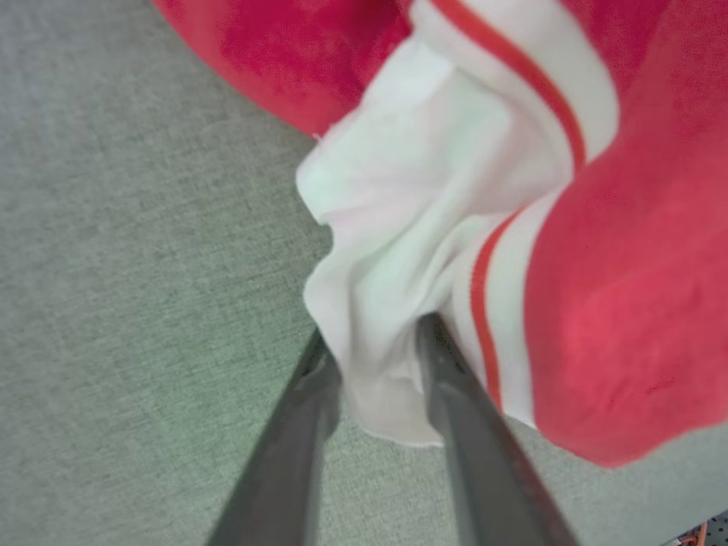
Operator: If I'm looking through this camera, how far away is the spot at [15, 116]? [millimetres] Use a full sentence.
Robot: The depth of the spot at [15, 116] is 95 mm.
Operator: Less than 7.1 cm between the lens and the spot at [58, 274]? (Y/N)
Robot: N
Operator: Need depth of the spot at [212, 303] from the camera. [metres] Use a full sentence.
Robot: The spot at [212, 303] sits 0.107 m from the camera.
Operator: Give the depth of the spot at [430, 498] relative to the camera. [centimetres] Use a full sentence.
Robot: The spot at [430, 498] appears at a camera distance of 13.3 cm.
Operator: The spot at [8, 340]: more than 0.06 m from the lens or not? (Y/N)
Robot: Y
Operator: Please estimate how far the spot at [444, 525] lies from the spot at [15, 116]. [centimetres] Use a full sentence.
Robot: The vector from the spot at [444, 525] to the spot at [15, 116] has a length of 18.3 cm.
